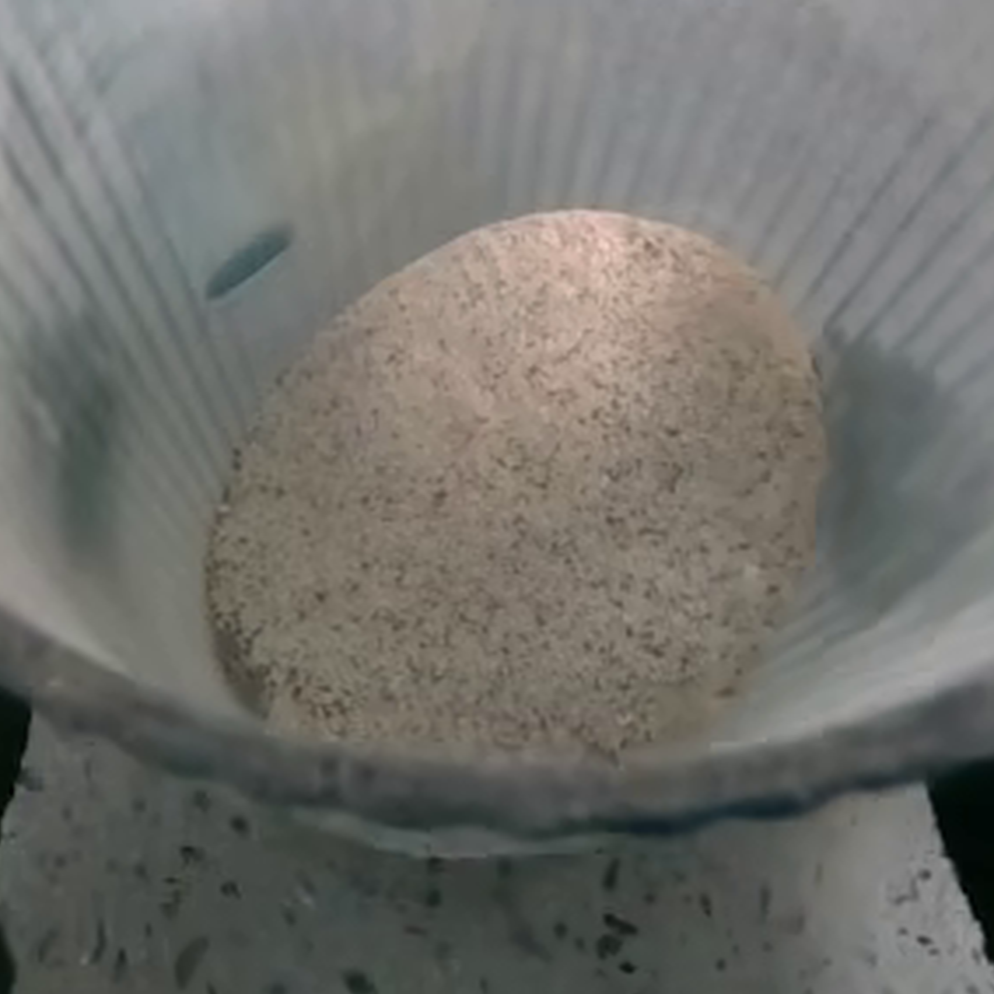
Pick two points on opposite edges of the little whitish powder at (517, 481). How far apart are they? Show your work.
Physical span ≈ 7.4 cm
Opposite edges: (240, 453), (814, 512)
Apparent span = sqrt((814 - 240)^2 + (512 - 453)^2) = 577 px
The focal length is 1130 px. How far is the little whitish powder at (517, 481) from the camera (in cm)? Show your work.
Depth = focal length * physical span / apparent span = 1130 * 7.4 / 577 = 14.5 cm
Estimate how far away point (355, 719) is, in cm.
13.9
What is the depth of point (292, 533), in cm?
14.8
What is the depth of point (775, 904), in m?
0.133
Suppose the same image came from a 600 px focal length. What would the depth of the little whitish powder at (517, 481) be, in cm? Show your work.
Depth = focal length * physical span / apparent span = 600 * 7.4 / 577 = 7.7 cm
